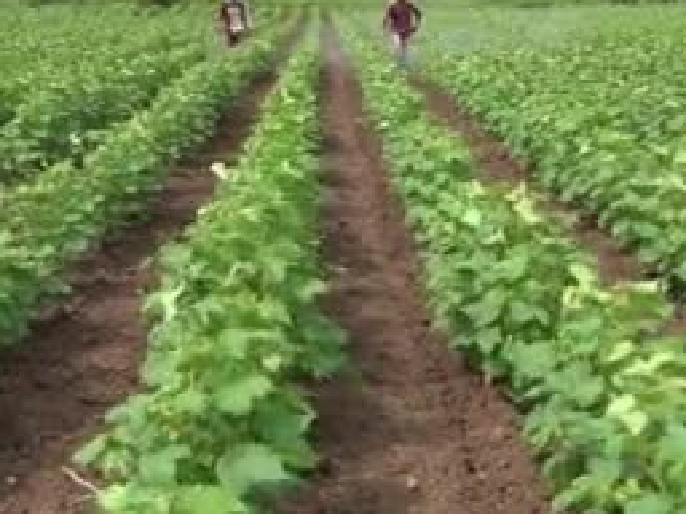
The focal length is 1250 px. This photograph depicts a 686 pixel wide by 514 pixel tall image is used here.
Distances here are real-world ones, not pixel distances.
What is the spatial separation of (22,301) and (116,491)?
366cm

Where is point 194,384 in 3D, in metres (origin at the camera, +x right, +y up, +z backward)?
(-0.53, -0.45, -4.45)

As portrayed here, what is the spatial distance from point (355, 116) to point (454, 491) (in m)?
12.9

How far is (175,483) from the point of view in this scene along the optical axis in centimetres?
385

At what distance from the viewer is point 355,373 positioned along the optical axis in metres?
6.49

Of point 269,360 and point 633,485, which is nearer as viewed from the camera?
point 633,485

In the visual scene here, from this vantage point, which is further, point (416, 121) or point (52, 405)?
point (416, 121)

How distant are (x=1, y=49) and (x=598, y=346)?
22.4 meters

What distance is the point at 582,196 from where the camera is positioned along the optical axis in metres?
9.83

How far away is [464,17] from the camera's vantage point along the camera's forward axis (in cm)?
4447

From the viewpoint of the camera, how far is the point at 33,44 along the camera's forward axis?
26.3 meters

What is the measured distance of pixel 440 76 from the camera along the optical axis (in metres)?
20.4

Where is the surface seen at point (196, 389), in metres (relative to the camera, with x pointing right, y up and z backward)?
(-0.51, -0.46, -4.35)

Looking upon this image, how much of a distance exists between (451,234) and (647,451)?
3.60m

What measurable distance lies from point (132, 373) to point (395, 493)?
2.14 metres

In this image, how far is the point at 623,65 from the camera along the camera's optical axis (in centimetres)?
1923

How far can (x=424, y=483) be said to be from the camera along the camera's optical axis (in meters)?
5.36

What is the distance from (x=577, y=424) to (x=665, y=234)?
3518 mm

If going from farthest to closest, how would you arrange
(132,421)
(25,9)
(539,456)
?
(25,9)
(539,456)
(132,421)

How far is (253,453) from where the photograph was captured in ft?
12.9

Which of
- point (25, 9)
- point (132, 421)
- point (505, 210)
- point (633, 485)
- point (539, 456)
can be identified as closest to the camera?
point (633, 485)

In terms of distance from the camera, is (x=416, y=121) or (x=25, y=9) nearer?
(x=416, y=121)

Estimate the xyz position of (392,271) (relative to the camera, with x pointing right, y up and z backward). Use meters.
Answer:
(0.35, -0.11, -8.85)
